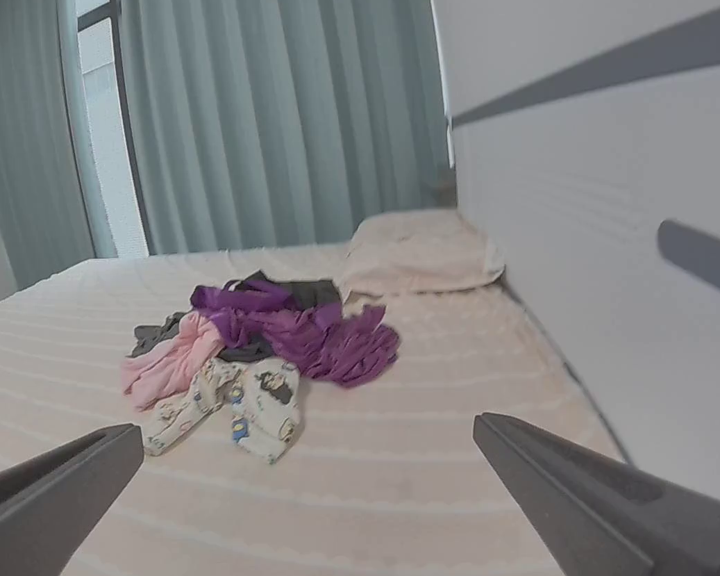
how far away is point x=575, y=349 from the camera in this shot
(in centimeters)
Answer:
51.8 centimeters
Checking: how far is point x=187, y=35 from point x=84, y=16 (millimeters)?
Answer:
970 millimeters
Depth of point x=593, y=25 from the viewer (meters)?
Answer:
0.326 meters
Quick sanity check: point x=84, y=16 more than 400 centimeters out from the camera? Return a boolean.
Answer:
false
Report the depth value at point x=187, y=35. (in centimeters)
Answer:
147.1 centimeters
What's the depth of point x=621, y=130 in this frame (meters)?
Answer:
0.324 meters
